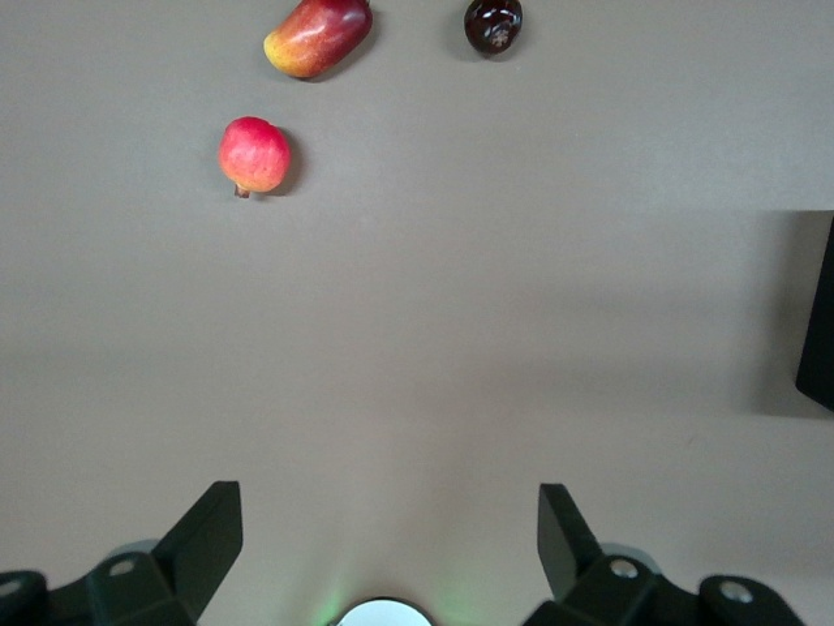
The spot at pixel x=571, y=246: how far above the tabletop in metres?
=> approx. 0.000 m
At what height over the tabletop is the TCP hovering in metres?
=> approx. 0.470 m
